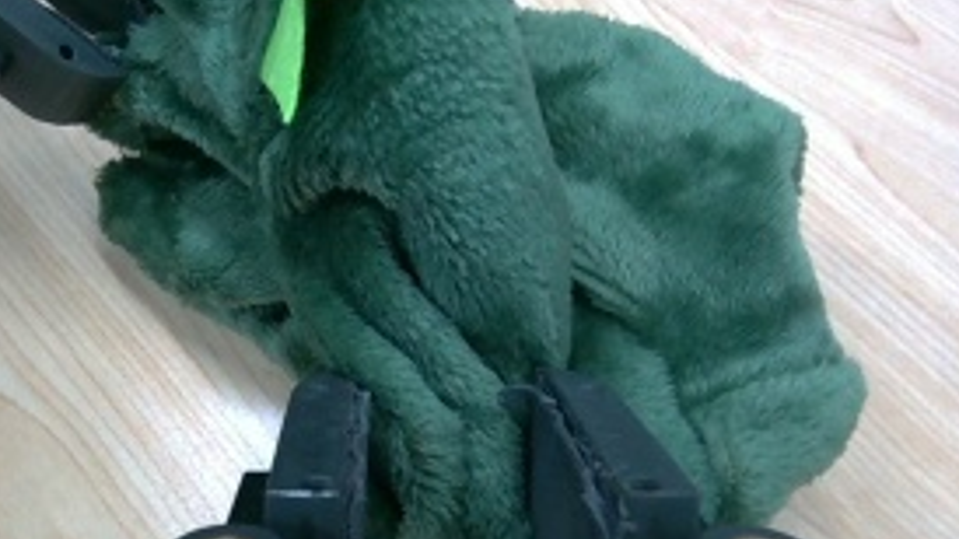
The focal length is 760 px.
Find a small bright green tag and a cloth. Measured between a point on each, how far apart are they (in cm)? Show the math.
Small bright green tag: at (281, 57), depth ≈ 10.8 cm
Cloth: at (512, 208), depth ≈ 10.4 cm
Gap across the image ≈ 3.9 cm
Depth gap = 10.8 − 10.4 = 0.4 cm
Straight-line distance = √(gap across the image² + depth gap²) = √(3.9² + 0.4²) = 3.9 cm
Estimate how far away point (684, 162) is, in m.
0.133
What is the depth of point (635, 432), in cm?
8.4
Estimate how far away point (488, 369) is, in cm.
10.2
